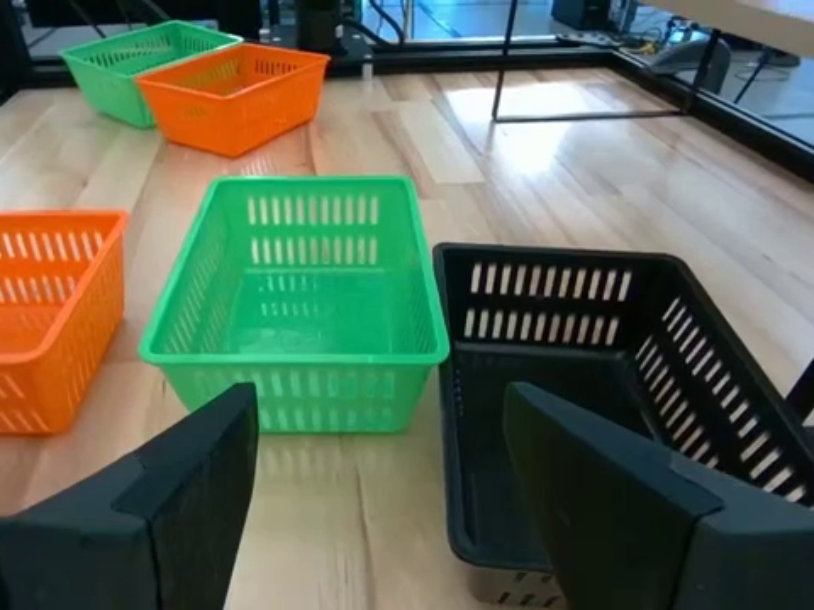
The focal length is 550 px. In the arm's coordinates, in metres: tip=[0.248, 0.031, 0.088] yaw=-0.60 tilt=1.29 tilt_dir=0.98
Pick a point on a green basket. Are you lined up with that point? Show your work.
Green basket: at (297, 312)
Spot straight below the gripper: below the image
Offset right in the image ~ -0.034 m
Offset up in the image ~ 0.165 m
Image right, in the arm's axes = (cos(yaw), sin(yaw)) = (cos(-0.60), sin(-0.60)) = (0.825, -0.565)
Image up, in the arm's axes = (-sin(yaw), cos(yaw)) = (0.565, 0.825)
Move = offset right * image right + offset up * image up = -0.034 * (0.825, -0.565) + 0.165 * (0.565, 0.825) = (0.065, 0.155) m
Goal = tip + move = (0.248, 0.031) + (0.065, 0.155) = (0.313, 0.186) m
Distance to move = sqrt(0.065**2 + 0.155**2) = 0.168 m
Lined up (within 0.02 m)? 0.168 >= 0.02, so no
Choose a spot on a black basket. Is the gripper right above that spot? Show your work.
Black basket: at (596, 324)
Spot straight below the gripper: below the image
Offset right in the image ~ 0.112 m
Offset up in the image ~ 0.130 m
Image right, in the arm's axes = (cos(yaw), sin(yaw)) = (cos(-0.60), sin(-0.60)) = (0.825, -0.565)
Image up, in the arm's axes = (-sin(yaw), cos(yaw)) = (0.565, 0.825)
Move = offset right * image right + offset up * image up = 0.112 * (0.825, -0.565) + 0.130 * (0.565, 0.825) = (0.166, 0.044) m
Goal = tip + move = (0.248, 0.031) + (0.166, 0.044) = (0.414, 0.075) m
Distance to move = sqrt(0.166**2 + 0.044**2) = 0.172 m
Lined up (within 0.02 m)? 0.172 >= 0.02, so no
